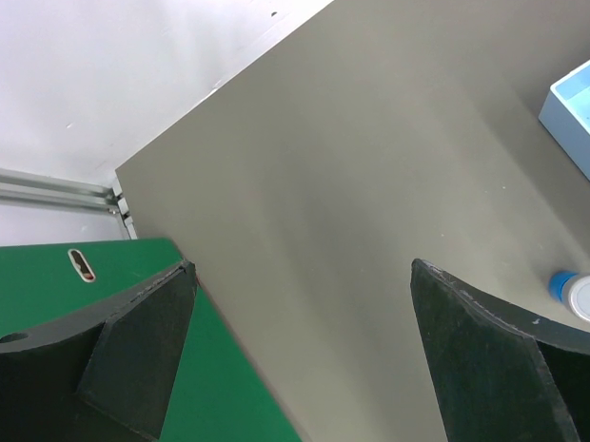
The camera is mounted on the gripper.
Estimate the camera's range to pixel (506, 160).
31.8 cm
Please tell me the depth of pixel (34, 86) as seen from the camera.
33.5 cm
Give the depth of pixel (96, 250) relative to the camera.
36.2 cm
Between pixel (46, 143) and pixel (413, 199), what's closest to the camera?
Pixel (413, 199)
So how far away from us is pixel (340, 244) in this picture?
37.1 cm
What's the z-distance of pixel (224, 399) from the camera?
33.6 cm
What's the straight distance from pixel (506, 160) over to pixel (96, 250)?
38.8 cm
